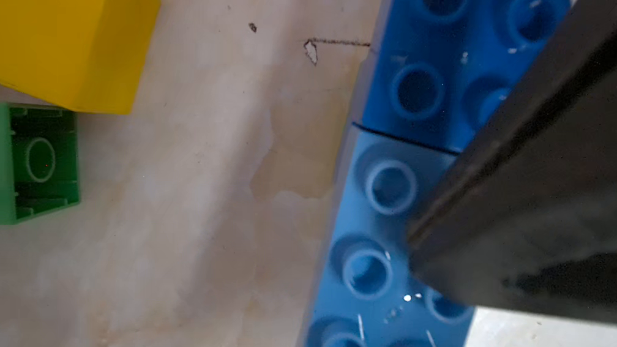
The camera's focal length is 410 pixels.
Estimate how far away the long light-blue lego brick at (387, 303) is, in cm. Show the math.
True size: about 3.1 cm
Edge pixels: (315, 286), (470, 323)
Apparent size = sqrt((470 - 315)^2 + (323 - 286)^2) = 159 px
Distance = focal length * true size / apparent size = 410 * 3.1 / 159 = 8.0 cm
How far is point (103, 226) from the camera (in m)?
0.14
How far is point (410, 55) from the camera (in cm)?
7.8
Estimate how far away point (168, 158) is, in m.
0.14
